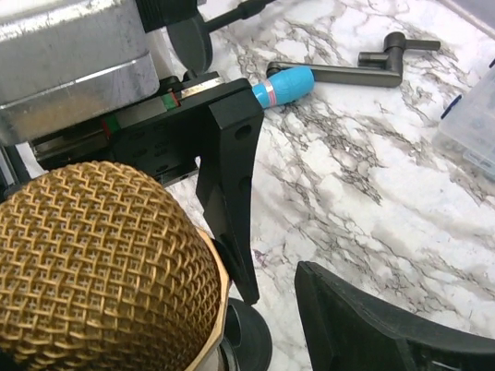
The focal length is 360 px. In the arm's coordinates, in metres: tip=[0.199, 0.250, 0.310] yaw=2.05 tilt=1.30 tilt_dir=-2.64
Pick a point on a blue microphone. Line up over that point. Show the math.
Blue microphone: at (289, 85)
Going straight down, the gripper lands at: (235, 344)
Error right in the picture ≈ 0.089 m
Error up in the picture ≈ 0.340 m
Picture right, in the arm's axes = (cos(yaw), sin(yaw)) = (cos(2.05), sin(2.05)) = (-0.461, 0.887)
Picture up, in the arm's axes = (-sin(yaw), cos(yaw)) = (-0.887, -0.461)
Move = error right × picture right + error up × picture up = 0.089 × (-0.461, 0.887) + 0.340 × (-0.887, -0.461) = (-0.343, -0.078) m
New position = tip + move = (0.199, 0.250) + (-0.343, -0.078) = (-0.144, 0.172) m
Distance to move = √((-0.343)² + (-0.078)²) = 0.352 m
Already lined up (within 0.02 m)? 0.352 ≥ 0.02, so no
